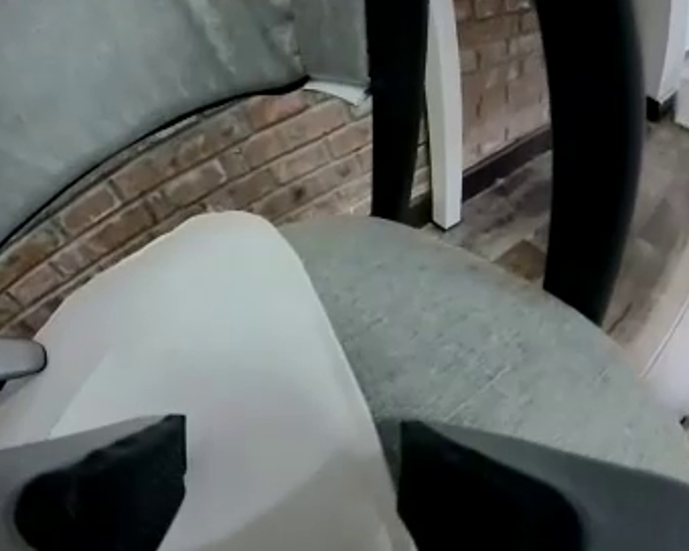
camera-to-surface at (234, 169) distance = 49 cm
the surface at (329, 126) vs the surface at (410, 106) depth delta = 36 cm
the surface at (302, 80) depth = 20 cm
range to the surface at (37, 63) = 15 cm
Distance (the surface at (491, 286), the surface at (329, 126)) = 48 cm
